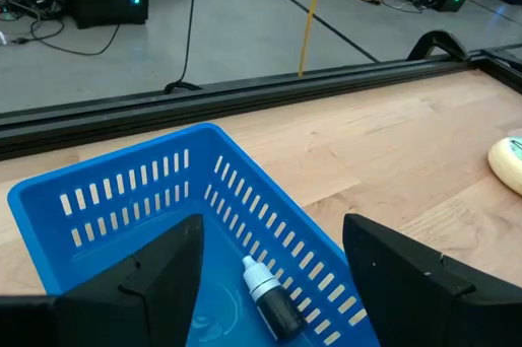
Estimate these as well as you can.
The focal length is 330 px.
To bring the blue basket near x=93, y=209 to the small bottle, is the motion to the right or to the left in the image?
Right.
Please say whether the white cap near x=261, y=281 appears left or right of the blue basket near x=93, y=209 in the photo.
Right.
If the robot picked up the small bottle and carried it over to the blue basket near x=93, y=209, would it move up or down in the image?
Up.
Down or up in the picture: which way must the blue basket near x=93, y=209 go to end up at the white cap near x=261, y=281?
Down.
